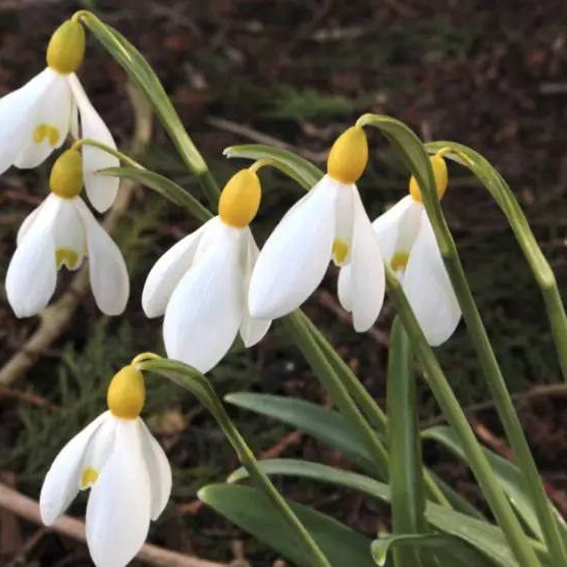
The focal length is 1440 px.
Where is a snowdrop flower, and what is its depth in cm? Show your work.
Location: (323, 243)
Edges: (280, 316), (364, 133)
Apparent span = √((364 - 280)² + (316 - 133)²) = 201 px
Actual span ≈ 2.8 cm
Distance from the camera = focal length · actual span / apparent span = 1440 · 2.8 / 201 = 20.1 cm
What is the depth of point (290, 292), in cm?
19.8
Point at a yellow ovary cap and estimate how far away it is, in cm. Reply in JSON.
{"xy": [240, 199], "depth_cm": 21.1}
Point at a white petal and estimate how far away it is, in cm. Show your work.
Location: (207, 304)
Edges: (189, 363), (229, 226)
Apparent span = √((229 - 189)² + (363 - 226)²) = 143 px
Actual span ≈ 2.1 cm
Distance from the camera = focal length · actual span / apparent span = 1440 · 2.1 / 143 = 21.1 cm
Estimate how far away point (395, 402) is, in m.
0.251
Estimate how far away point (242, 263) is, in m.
0.213
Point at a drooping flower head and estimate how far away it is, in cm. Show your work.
Location: (209, 281)
Edges: (185, 361), (246, 169)
Apparent span = √((246 - 185)² + (361 - 169)²) = 201 px
Actual span ≈ 3.0 cm
Distance from the camera = focal length · actual span / apparent span = 1440 · 3.0 / 201 = 21.5 cm
